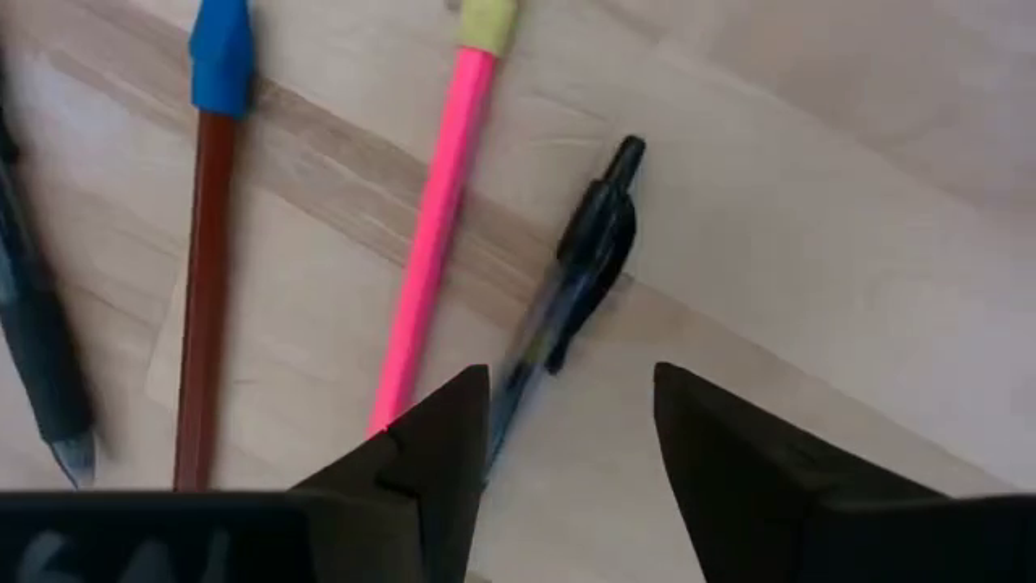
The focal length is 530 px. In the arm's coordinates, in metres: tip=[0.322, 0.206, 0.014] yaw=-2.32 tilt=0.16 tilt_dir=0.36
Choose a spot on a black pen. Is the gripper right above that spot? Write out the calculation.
Black pen: at (567, 300)
Where the gripper would land: (574, 359)
Error right in the image ≈ -0.002 m
Error up in the image ≈ 0.015 m
Image right, in the arm's axes = (cos(yaw), sin(yaw)) = (cos(-2.32), sin(-2.32)) = (-0.681, -0.732)
Image up, in the arm's axes = (-sin(yaw), cos(yaw)) = (0.732, -0.681)
Move = error right × image right + error up × image up = -0.002 × (-0.681, -0.732) + 0.015 × (0.732, -0.681) = (0.012, -0.009) m
Goal = tip + move = (0.322, 0.206) + (0.012, -0.009) = (0.334, 0.197) m
Distance to move = √(0.012² + (-0.009)²) = 0.015 m
Lined up (within 0.02 m)? 0.015 < 0.02, so yes
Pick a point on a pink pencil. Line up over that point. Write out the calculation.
Pink pencil: at (424, 225)
Where the gripper would land: (574, 359)
Error right in the image ≈ -0.031 m
Error up in the image ≈ 0.031 m
Image right, in the arm's axes = (cos(yaw), sin(yaw)) = (cos(-2.32), sin(-2.32)) = (-0.681, -0.732)
Image up, in the arm's axes = (-sin(yaw), cos(yaw)) = (0.732, -0.681)
Move = error right × image right + error up × image up = -0.031 × (-0.681, -0.732) + 0.031 × (0.732, -0.681) = (0.044, 0.002) m
Goal = tip + move = (0.322, 0.206) + (0.044, 0.002) = (0.366, 0.208) m
Distance to move = √(0.044² + 0.002²) = 0.044 m
Lined up to begin with (within 0.02 m)? 0.044 ≥ 0.02, so no
